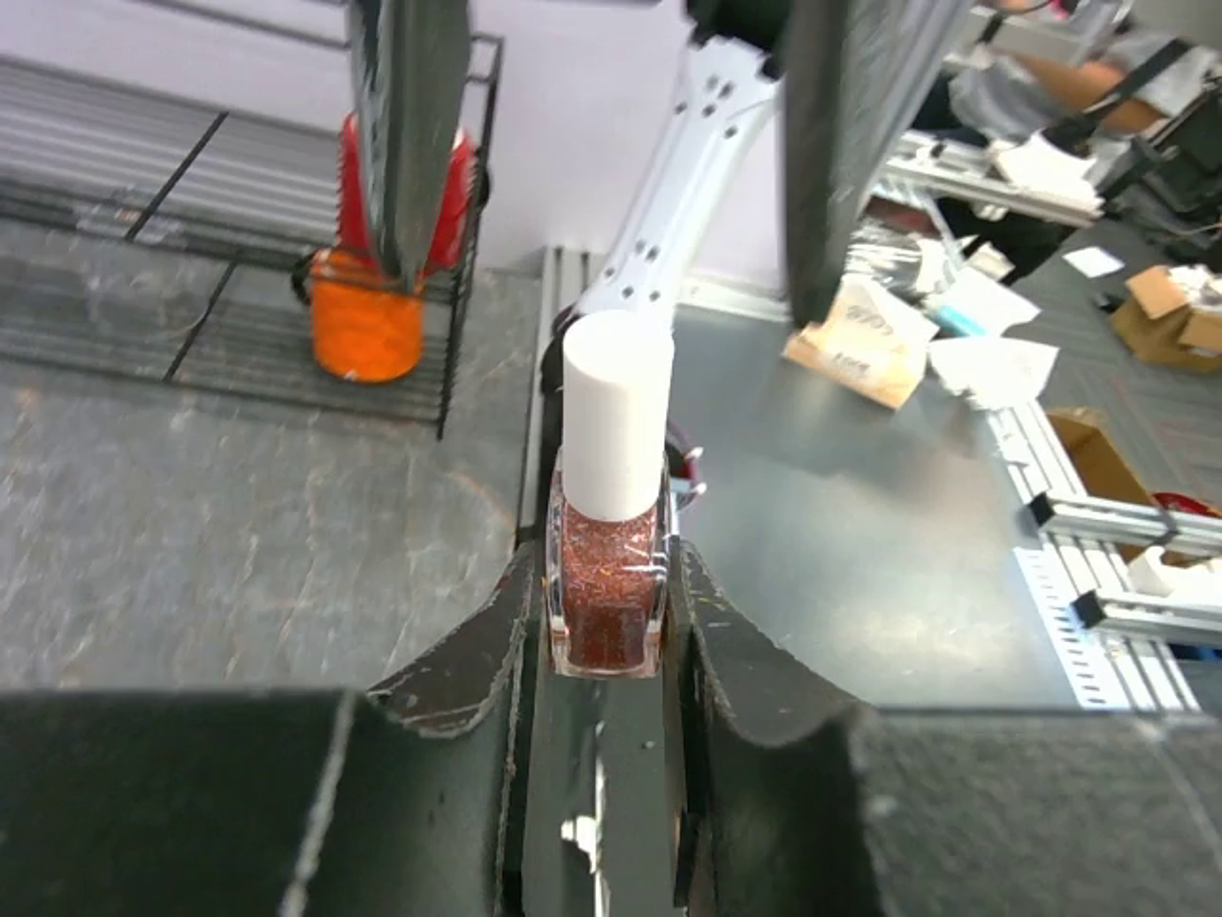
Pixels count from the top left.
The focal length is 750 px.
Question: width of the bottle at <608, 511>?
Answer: 2.0 centimetres.

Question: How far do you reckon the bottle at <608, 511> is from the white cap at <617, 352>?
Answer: 2.9 centimetres.

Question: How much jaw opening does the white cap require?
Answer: 1.5 centimetres.

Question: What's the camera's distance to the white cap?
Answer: 10.2 centimetres.

